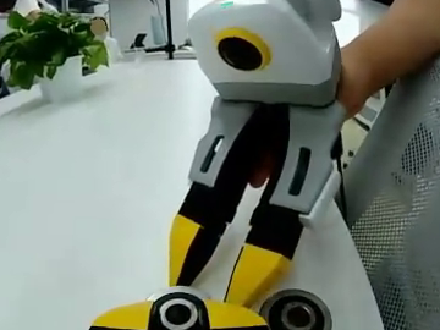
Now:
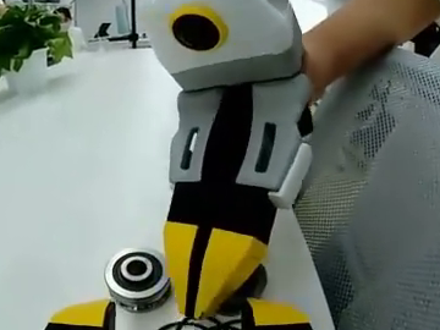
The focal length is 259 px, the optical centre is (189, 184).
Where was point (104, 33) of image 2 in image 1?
[140, 44]
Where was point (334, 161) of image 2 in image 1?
[388, 178]
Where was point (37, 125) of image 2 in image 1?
[70, 133]
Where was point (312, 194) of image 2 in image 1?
[368, 215]
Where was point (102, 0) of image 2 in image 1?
[136, 11]
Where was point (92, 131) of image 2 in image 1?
[128, 141]
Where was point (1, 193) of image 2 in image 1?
[28, 203]
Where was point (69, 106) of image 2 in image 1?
[104, 115]
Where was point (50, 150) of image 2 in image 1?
[83, 160]
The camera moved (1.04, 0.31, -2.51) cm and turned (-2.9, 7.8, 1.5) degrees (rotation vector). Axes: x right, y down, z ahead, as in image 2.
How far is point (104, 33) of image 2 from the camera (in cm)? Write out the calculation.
In image 1: (140, 44)
Lens distortion: too large to triangulate
Depth: about 173.1 cm
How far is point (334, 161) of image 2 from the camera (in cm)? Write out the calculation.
In image 1: (388, 178)
Lens distortion: too large to triangulate
Depth: about 23.7 cm
